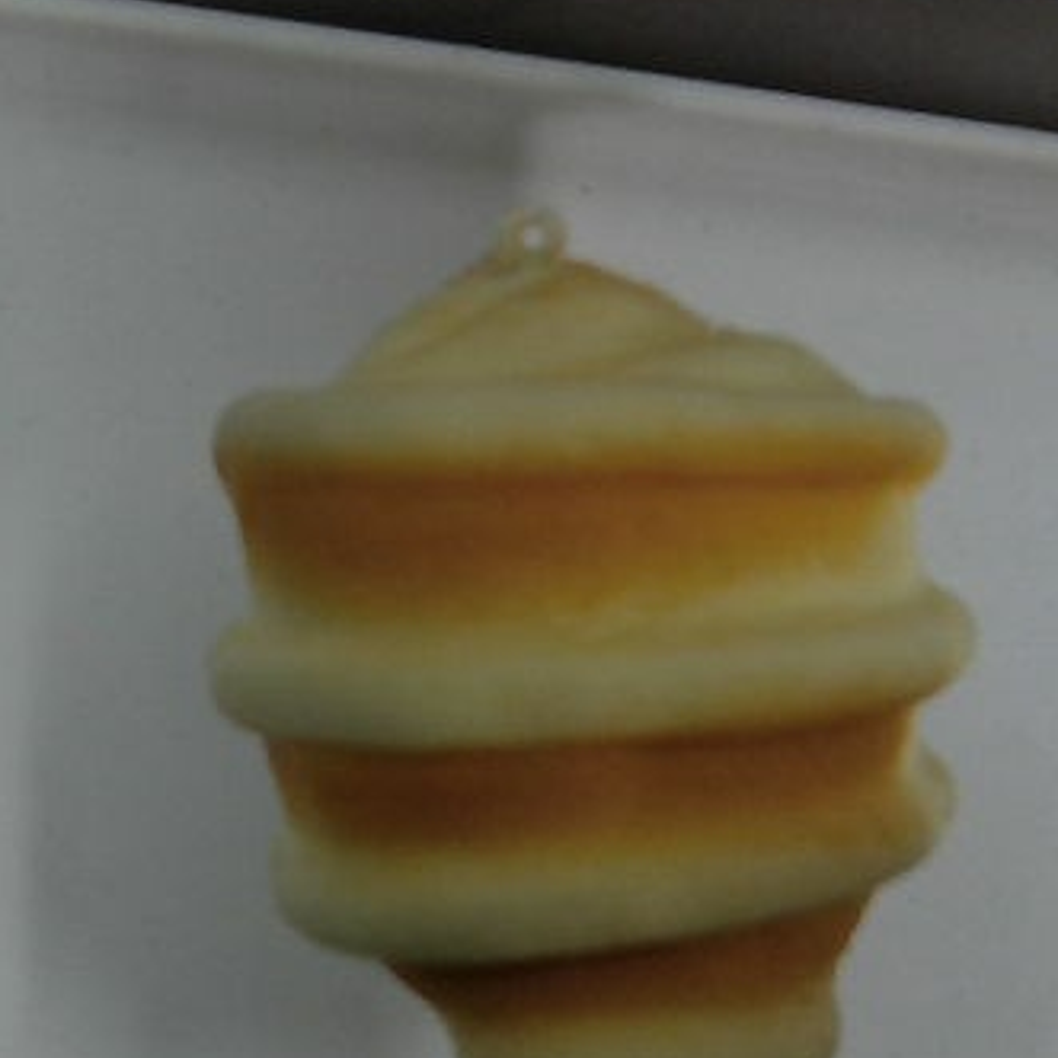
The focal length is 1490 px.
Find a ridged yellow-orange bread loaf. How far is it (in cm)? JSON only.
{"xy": [583, 660], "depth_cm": 10.6}
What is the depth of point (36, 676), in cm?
19.5
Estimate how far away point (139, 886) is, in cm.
20.4
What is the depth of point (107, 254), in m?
0.179
